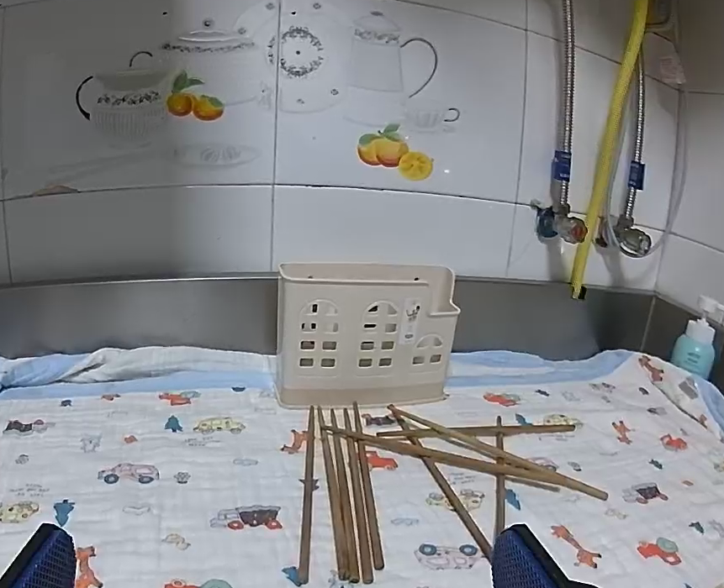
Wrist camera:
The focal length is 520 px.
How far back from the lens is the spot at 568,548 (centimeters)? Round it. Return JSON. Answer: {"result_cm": 36}
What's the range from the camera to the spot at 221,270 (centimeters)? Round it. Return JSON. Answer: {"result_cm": 61}
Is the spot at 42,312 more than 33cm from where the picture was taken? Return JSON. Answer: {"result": true}
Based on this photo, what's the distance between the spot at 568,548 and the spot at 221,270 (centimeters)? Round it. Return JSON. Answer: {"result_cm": 48}
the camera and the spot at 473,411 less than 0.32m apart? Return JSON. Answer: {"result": false}
